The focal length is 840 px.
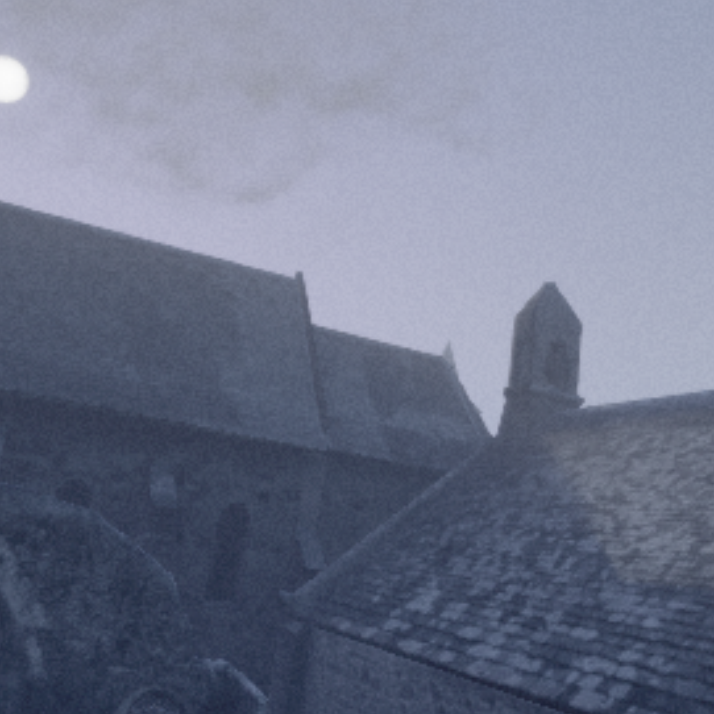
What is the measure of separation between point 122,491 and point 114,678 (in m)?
5.95

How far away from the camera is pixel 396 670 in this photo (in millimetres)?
16987

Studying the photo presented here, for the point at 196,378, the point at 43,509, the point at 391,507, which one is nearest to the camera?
the point at 43,509

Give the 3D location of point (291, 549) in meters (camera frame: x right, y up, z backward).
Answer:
(-1.84, -5.27, -23.59)

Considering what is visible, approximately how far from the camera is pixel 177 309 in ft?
84.7

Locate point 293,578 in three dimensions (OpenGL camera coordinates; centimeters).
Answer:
(-172, -591, -2307)

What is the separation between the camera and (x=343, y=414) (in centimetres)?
2628

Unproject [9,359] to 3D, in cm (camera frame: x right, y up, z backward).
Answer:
(-892, -5, -2155)

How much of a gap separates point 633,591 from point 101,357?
49.6 ft

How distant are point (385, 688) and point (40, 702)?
655 centimetres

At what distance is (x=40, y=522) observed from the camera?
16.8 metres

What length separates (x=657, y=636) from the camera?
1254 centimetres

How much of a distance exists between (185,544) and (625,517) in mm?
11577

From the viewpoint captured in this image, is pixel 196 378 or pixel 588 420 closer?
pixel 588 420

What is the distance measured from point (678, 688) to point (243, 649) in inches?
548

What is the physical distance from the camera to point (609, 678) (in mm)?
12289

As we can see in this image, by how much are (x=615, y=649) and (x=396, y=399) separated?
15833mm

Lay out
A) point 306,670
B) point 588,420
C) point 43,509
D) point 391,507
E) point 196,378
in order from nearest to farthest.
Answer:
point 43,509
point 306,670
point 588,420
point 196,378
point 391,507

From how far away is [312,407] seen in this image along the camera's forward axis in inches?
1000

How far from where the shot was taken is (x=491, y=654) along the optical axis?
14618mm

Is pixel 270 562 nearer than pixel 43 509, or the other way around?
pixel 43 509

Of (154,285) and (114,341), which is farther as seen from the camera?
(154,285)

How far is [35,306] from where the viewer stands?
23256mm
